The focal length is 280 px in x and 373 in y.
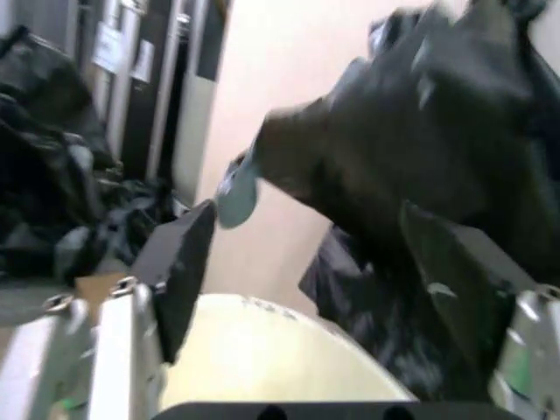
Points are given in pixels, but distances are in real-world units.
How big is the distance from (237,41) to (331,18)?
267 millimetres

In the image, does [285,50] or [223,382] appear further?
[285,50]

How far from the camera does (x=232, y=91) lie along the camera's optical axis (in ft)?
2.32

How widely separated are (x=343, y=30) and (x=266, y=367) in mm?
450

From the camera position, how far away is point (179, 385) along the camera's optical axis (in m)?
0.29

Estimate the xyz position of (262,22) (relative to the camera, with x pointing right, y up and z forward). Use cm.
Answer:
(-3.4, 33.0, 65.3)

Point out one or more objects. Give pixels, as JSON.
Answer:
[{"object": "bag", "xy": [411, 131]}]

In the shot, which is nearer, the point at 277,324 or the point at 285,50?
the point at 277,324

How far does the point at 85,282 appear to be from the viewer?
0.69 m

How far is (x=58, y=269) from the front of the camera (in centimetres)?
73.3

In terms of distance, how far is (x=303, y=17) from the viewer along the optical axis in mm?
579

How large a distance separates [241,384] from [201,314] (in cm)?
8.3

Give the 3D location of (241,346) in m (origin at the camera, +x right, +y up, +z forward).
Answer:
(-0.042, -0.116, 0.331)

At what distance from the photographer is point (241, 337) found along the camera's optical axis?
13.03 inches

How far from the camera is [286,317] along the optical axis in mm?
342

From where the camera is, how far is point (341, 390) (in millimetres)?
317

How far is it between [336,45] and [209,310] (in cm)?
42.3
